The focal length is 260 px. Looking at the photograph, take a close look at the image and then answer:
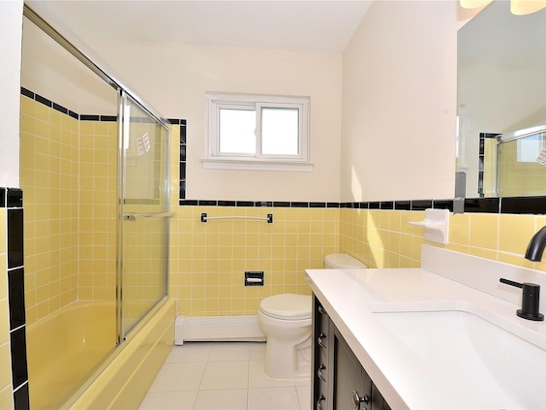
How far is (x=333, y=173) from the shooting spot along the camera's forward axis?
2229 millimetres

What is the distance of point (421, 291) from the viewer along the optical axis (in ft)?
2.73

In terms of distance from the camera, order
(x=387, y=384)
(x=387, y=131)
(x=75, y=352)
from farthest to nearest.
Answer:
(x=75, y=352), (x=387, y=131), (x=387, y=384)

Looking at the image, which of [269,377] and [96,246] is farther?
[96,246]

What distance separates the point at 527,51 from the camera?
75cm

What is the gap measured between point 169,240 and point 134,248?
0.50m

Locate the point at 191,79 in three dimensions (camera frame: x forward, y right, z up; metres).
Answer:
(2.11, -0.67, 1.02)

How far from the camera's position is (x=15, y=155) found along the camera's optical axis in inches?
25.9

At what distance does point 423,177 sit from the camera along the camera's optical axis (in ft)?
3.83

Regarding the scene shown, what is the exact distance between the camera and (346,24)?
1864mm

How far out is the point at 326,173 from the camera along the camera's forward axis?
2.22 metres

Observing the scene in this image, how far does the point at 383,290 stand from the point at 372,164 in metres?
1.02

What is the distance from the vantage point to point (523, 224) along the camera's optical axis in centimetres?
73

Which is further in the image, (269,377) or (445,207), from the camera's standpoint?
(269,377)

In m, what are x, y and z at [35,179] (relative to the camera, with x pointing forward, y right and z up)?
(1.68, -1.54, 0.16)

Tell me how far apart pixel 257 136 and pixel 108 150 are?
1202mm

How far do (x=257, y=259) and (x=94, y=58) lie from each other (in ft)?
5.40

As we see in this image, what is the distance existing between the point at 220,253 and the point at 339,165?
4.11 ft

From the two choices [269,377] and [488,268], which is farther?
[269,377]

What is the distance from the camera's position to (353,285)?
0.88 m

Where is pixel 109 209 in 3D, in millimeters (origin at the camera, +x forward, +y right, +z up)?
(2088, -1317, -39)

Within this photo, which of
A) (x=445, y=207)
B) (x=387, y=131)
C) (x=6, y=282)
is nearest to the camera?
(x=6, y=282)

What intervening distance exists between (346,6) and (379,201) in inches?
50.6
